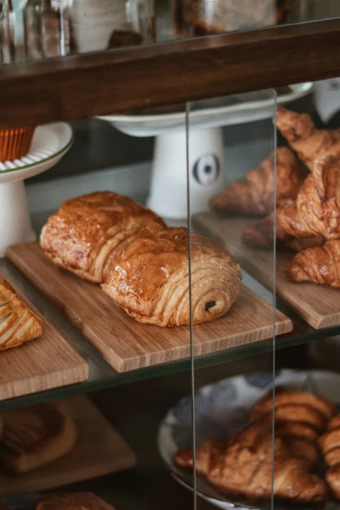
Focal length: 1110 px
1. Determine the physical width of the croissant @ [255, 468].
Around 2.6 inches across.
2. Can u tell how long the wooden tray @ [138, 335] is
It's about 10.5 inches long.
